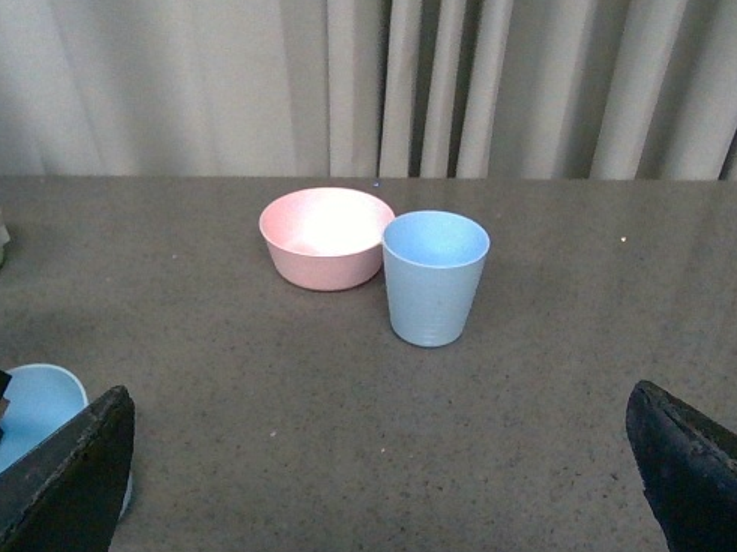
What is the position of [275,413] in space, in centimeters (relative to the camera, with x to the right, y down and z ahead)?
(-6.3, 9.3, 40.3)

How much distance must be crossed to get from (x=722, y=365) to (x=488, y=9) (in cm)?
38.3

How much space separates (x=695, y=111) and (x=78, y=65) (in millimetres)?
680

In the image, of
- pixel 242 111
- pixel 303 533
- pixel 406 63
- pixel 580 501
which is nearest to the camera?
pixel 303 533

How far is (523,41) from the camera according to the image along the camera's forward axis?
630 mm

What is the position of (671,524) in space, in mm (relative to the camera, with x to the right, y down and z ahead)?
(45, 37, 93)

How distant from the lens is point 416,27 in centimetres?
59.8

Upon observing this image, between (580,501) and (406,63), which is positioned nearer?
(580,501)

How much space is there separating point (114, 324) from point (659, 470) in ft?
1.498

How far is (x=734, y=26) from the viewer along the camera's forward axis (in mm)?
611

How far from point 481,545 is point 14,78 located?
67.4 cm

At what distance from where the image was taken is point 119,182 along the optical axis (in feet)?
2.271

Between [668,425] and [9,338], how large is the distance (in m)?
0.494

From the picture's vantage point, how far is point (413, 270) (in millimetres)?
415

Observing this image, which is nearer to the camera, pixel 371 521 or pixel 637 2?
pixel 371 521

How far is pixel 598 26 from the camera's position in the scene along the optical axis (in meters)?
0.633

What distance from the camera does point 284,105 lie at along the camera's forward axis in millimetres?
661

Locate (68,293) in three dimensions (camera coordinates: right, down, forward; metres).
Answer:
(-0.265, 0.015, 0.509)

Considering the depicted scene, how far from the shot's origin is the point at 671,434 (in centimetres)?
9.1

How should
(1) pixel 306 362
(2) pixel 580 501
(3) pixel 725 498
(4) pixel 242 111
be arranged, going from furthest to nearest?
(4) pixel 242 111 > (1) pixel 306 362 > (2) pixel 580 501 > (3) pixel 725 498

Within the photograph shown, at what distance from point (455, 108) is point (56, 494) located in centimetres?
66.0

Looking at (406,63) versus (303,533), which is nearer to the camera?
(303,533)

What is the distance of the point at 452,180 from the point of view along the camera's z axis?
0.711 metres
